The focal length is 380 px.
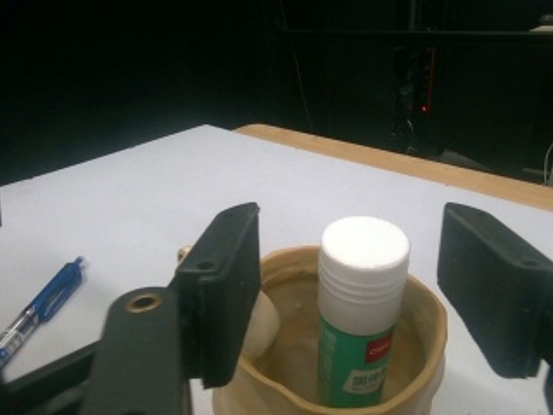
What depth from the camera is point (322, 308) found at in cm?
11.4

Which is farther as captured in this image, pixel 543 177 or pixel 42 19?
pixel 543 177

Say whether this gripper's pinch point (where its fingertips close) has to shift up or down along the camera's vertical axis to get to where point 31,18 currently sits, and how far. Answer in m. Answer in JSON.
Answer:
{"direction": "up", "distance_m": 0.423}

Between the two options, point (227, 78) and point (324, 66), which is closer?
point (227, 78)

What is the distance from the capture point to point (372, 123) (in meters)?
1.504

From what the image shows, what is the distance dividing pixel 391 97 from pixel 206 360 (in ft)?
5.077

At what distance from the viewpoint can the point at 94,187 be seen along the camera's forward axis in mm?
420

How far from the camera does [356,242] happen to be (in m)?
0.104

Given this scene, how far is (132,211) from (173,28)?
3.058ft

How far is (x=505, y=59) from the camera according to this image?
1.478 m

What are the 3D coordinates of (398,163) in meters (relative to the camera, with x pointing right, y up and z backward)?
(0.154, 0.055, -0.460)

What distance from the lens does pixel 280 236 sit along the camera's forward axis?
308 mm

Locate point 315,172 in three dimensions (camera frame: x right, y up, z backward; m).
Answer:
(0.044, 0.039, -0.414)

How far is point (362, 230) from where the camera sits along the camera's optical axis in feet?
0.355

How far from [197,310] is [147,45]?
1.159 metres

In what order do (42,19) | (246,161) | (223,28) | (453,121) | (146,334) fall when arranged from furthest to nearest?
(453,121) > (223,28) > (42,19) > (246,161) > (146,334)

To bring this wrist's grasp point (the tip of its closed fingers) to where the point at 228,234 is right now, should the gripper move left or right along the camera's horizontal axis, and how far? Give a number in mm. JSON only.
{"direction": "left", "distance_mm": 30}

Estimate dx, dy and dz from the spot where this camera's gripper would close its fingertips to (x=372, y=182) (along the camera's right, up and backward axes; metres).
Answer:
(0.079, 0.034, -0.267)

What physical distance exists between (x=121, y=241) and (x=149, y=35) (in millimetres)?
930

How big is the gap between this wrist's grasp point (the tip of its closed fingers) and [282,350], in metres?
0.083

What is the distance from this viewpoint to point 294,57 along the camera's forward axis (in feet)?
4.553

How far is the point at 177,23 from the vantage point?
112.2cm

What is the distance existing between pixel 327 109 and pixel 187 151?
1.078m

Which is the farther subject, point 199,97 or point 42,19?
point 199,97

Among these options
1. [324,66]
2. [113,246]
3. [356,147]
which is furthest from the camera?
[324,66]

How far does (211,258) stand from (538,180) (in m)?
1.862

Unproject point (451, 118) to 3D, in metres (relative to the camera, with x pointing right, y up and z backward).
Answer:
(0.893, 0.454, -1.832)
